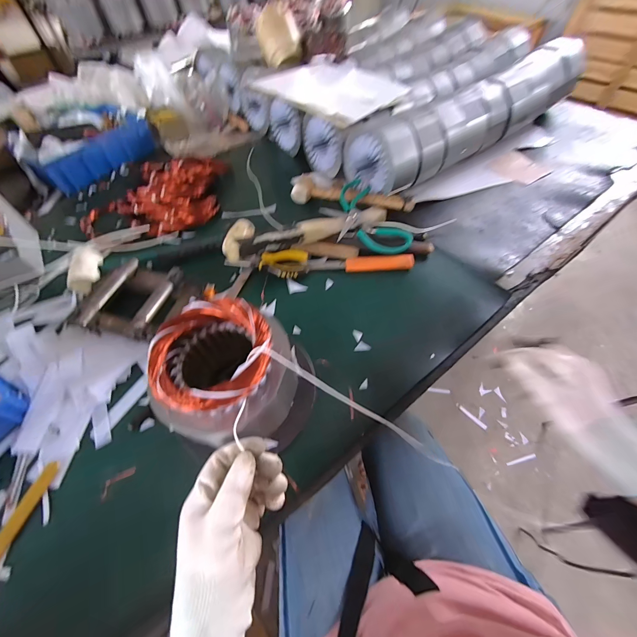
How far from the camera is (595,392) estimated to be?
0.311 meters

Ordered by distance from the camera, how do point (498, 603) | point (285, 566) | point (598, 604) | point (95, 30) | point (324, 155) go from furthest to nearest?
1. point (95, 30)
2. point (598, 604)
3. point (324, 155)
4. point (285, 566)
5. point (498, 603)

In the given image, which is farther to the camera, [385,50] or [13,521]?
[385,50]

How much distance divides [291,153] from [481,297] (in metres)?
0.654

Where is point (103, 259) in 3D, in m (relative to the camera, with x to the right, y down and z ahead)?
(-0.433, -0.118, 0.591)

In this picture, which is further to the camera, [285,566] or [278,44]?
[278,44]

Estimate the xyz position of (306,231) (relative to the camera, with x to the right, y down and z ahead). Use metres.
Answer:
(-0.022, -0.165, 0.557)

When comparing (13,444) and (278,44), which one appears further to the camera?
(278,44)

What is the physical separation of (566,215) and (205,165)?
0.874 m

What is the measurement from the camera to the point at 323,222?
0.562 m

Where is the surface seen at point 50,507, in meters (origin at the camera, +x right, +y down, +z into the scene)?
(-0.333, 0.235, 0.366)

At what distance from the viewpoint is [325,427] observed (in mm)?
392

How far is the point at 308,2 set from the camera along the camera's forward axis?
1.249m

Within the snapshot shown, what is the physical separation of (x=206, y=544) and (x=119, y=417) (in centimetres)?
29.2

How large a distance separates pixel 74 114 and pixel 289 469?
42.77 inches

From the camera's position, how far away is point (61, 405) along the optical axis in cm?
43.3

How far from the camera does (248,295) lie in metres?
0.534

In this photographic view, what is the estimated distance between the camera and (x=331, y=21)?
128.7cm

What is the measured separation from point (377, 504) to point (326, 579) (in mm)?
182

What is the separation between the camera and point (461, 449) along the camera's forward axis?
3.596ft

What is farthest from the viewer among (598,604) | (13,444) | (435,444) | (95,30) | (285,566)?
(95,30)

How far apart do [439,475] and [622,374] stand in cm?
137.6

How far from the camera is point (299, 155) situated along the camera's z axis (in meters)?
0.831
